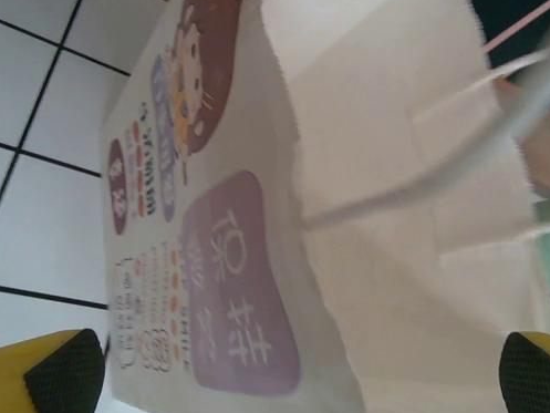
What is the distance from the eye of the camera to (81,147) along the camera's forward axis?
0.360 metres

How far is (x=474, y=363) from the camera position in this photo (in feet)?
0.630

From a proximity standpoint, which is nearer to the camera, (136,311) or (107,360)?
(136,311)

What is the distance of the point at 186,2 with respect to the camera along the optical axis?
0.185m

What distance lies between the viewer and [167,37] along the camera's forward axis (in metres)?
0.219

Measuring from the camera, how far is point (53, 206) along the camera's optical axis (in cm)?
33.9

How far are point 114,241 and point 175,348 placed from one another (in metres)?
0.145

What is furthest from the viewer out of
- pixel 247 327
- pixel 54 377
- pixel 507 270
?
pixel 507 270

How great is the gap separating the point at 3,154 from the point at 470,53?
32.3cm

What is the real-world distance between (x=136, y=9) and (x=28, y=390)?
41.7 cm

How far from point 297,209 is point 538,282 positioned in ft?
0.407

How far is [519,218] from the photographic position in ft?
0.608

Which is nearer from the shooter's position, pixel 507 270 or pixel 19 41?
pixel 507 270

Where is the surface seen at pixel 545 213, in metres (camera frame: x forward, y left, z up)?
(0.459, -0.293, -0.007)

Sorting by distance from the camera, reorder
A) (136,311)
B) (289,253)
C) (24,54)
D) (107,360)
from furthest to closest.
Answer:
(24,54), (107,360), (136,311), (289,253)

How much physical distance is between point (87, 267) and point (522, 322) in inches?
11.58

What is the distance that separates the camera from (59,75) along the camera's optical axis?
0.365 metres

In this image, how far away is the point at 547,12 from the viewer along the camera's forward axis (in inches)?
16.95

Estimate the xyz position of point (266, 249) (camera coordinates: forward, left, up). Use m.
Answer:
(0.132, 0.003, -0.013)

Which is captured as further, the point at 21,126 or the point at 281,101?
the point at 21,126

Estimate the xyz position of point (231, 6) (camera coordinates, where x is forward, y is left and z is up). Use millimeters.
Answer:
(148, 15, 69)

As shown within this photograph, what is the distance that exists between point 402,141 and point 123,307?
0.716ft

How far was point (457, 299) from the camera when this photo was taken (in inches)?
8.12
